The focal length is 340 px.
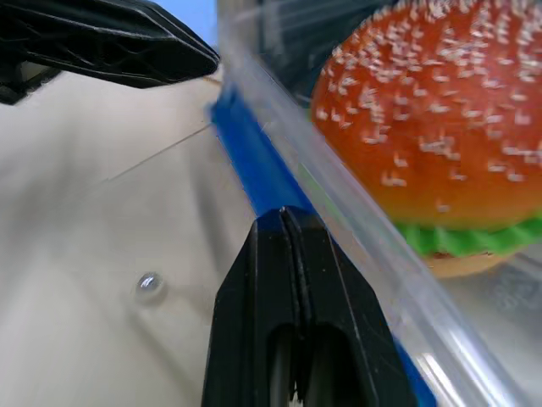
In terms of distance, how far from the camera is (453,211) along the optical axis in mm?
107

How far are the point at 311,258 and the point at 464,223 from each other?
0.071 metres

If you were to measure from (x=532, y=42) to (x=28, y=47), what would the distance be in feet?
0.521

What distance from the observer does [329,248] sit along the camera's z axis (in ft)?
0.234

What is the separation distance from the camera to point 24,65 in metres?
0.116

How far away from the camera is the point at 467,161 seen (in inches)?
3.96

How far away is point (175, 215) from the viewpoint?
21.1 centimetres

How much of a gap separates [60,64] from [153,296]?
0.365 feet

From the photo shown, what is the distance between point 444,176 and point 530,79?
4.0 centimetres

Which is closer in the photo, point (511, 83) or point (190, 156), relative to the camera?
point (511, 83)

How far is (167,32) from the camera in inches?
4.09

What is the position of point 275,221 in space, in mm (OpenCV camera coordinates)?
(2, 5, 82)

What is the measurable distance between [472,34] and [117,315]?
0.189 m

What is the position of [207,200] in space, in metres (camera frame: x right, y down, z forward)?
(-0.038, 0.000, 0.220)

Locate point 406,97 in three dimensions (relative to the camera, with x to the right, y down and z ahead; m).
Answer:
(0.047, -0.035, 0.111)

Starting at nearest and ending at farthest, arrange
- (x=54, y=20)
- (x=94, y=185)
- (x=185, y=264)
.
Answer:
(x=54, y=20) < (x=185, y=264) < (x=94, y=185)

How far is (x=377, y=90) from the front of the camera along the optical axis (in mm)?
117

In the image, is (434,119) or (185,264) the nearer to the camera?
(434,119)

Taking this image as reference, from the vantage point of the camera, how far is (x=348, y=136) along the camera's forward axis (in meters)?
0.118

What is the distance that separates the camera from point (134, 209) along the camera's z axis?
8.58 inches

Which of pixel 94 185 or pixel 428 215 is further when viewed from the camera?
pixel 94 185

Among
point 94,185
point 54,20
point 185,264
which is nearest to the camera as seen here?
point 54,20

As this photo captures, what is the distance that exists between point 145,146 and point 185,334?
16.7 centimetres
